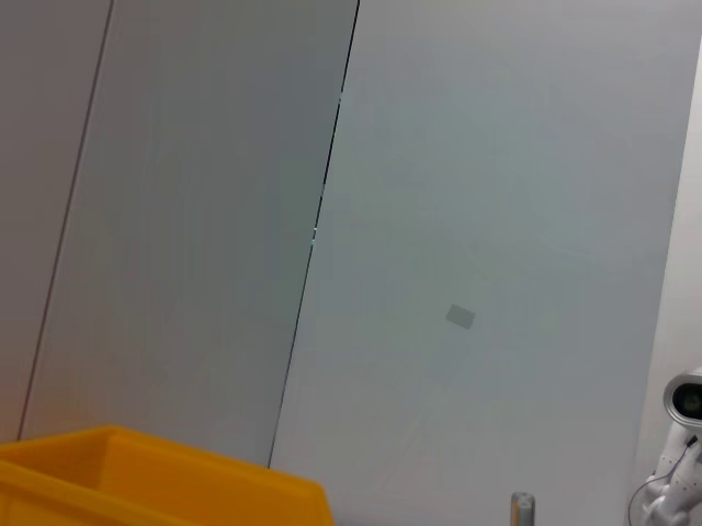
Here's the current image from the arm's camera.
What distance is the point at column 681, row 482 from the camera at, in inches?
about 66.1 in
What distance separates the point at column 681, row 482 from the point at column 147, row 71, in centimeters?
about 168.2 cm
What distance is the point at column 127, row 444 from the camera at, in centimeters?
about 52.2 cm
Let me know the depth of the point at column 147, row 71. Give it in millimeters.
about 505 mm
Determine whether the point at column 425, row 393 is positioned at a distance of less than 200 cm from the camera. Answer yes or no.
yes
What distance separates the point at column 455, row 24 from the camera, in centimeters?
about 80.8 cm
